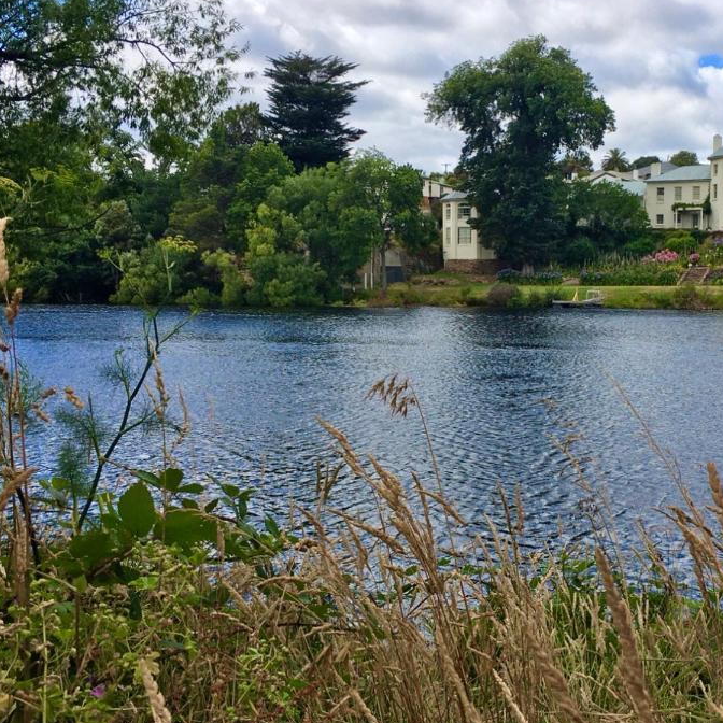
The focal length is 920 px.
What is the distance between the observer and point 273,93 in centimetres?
7204

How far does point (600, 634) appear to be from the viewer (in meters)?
2.80

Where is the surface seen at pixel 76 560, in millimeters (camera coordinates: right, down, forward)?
(-599, 418, 1917)

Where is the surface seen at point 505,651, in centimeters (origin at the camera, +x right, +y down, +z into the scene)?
(30, 60, 190)

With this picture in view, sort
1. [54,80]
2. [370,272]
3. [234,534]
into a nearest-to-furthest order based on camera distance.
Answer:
[234,534] → [54,80] → [370,272]

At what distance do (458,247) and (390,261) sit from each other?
534 centimetres

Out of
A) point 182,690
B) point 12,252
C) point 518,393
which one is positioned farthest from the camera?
point 518,393

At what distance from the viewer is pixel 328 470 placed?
123 inches

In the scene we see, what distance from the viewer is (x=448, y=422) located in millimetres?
16955

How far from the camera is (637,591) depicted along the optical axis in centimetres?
639

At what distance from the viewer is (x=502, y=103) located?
6490 cm

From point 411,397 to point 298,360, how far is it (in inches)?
943

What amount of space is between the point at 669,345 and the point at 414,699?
30995 millimetres

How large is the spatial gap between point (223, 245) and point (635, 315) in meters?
28.2

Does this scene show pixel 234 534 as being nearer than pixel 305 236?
Yes

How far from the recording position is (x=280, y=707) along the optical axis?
2040mm

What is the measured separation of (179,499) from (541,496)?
373 inches

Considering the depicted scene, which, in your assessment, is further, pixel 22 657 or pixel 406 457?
pixel 406 457

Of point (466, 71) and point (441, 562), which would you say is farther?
point (466, 71)

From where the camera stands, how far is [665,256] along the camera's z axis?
62844 millimetres

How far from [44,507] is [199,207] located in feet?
201

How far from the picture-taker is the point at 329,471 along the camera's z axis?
286 cm

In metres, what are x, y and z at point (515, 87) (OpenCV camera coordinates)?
(10.61, -18.83, 64.32)
